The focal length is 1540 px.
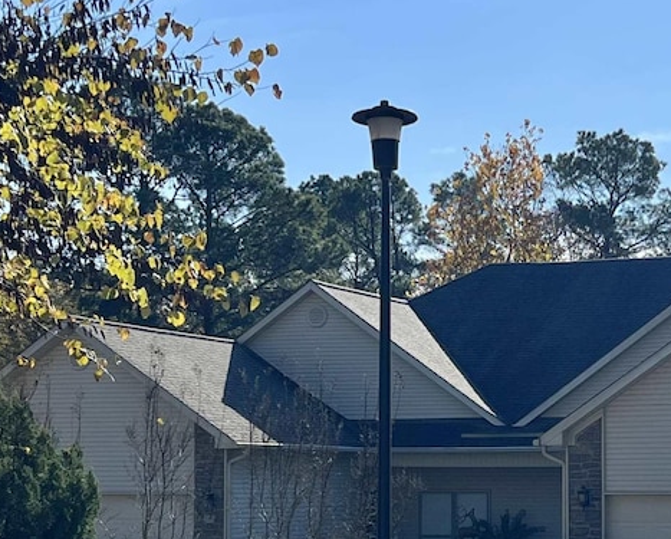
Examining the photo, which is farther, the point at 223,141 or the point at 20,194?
the point at 223,141

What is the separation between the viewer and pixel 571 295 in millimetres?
36738

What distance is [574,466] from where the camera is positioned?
26.4 meters

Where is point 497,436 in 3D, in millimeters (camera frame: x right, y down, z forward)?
(3327, 3413, 31429)

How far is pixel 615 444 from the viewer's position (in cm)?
2613

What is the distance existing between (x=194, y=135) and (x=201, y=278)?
45.0 meters

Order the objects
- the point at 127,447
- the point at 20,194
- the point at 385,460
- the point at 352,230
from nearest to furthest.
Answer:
the point at 20,194
the point at 385,460
the point at 127,447
the point at 352,230

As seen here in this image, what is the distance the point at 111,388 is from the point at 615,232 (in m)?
40.7

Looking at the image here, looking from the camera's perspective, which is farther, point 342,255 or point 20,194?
point 342,255

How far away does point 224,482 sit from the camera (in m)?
29.1

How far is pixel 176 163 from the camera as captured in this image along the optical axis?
55.2m

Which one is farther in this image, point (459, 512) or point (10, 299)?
point (459, 512)

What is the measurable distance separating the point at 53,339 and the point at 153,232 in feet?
60.8

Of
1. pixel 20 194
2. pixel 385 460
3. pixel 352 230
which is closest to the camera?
pixel 20 194

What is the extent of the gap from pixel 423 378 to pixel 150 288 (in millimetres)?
20985

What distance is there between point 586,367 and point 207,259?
848 inches

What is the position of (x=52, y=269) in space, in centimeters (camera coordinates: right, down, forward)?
(-202, 1, 1123)

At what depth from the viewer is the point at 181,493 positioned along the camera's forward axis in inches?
1099

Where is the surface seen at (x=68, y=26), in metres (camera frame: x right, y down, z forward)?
(-1.72, -1.56, 10.31)

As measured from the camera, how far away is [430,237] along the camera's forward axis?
67869 millimetres

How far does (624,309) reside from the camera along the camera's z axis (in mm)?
35203

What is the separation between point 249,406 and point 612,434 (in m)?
8.10

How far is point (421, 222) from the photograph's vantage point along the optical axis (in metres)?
70.3
